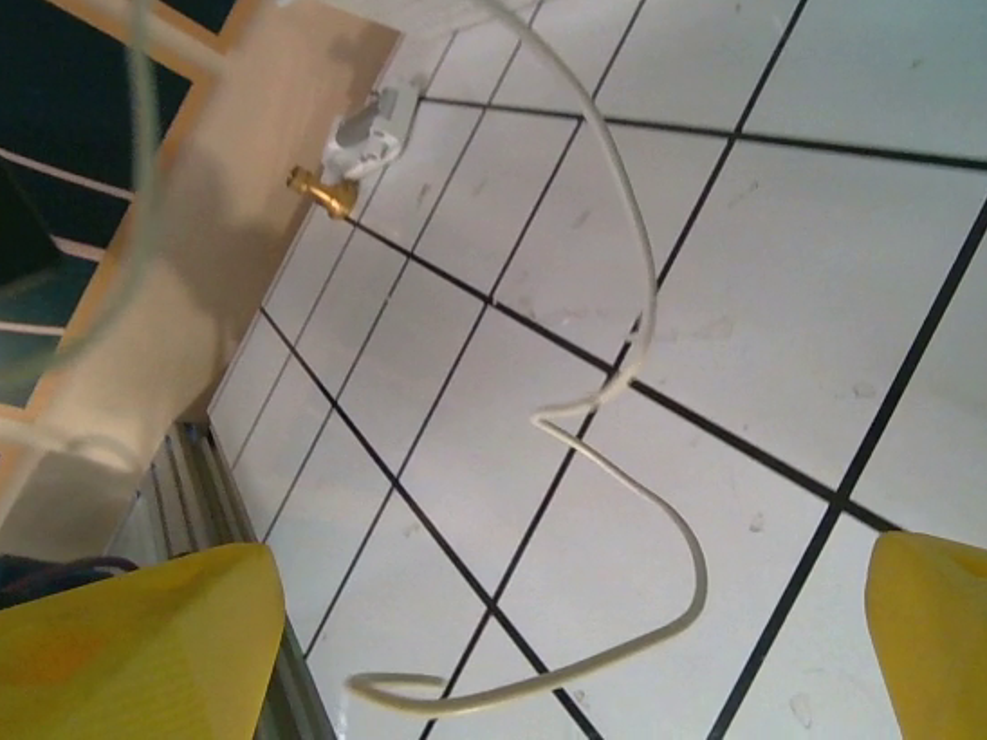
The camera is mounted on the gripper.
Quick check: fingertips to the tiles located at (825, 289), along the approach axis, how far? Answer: around 13.0 cm
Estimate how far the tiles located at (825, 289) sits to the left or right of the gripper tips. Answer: 8.0 cm right
